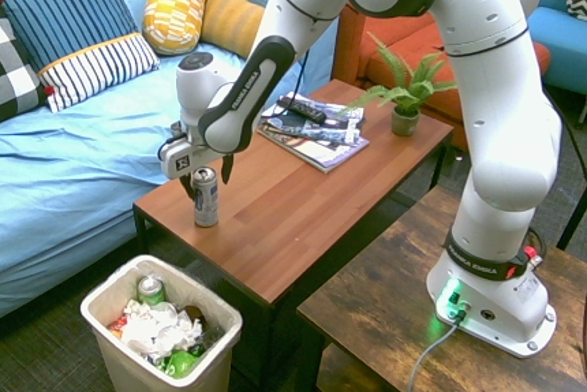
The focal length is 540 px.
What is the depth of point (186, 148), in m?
1.106
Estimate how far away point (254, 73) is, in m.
0.881
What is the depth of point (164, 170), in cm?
112.3
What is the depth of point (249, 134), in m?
0.951
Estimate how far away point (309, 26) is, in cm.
85.2
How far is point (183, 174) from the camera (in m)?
1.143
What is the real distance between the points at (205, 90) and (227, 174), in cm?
27.6
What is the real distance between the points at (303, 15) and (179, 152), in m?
0.403
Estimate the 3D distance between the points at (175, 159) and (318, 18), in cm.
42.7
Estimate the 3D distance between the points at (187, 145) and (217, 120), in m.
0.183
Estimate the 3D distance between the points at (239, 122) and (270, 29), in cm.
17.0
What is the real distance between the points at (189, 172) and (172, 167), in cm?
5.7
